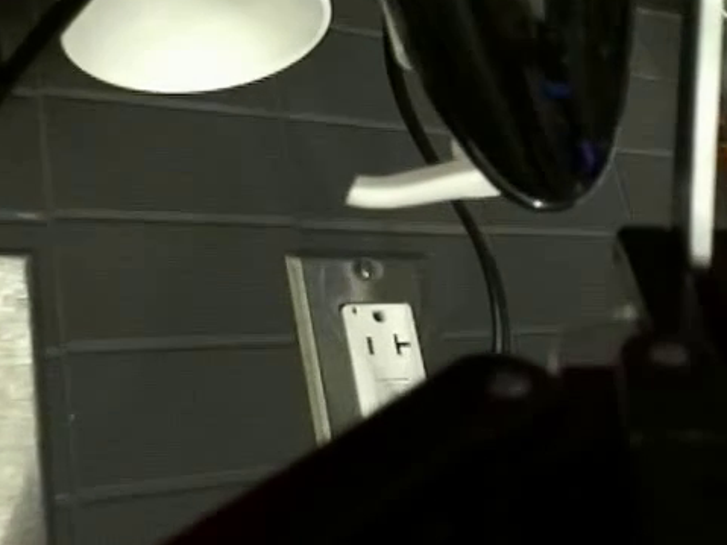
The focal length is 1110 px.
Input: So how far away from us is point (x=66, y=342) in this picture? A rough figure will do.
Output: ~38 centimeters
Input: So how far away from us is point (x=239, y=336) in this picture? A rough figure will do.
Output: ~41 centimeters
Input: So how far away from us is point (x=213, y=125) in this picture? A rough figure will do.
Output: ~43 centimeters
Input: So how far away from us is point (x=589, y=249) in this picture? A rough figure will do.
Output: ~53 centimeters
Input: So how far away from us is point (x=99, y=246) in this picture? A rough figure will do.
Output: ~39 centimeters
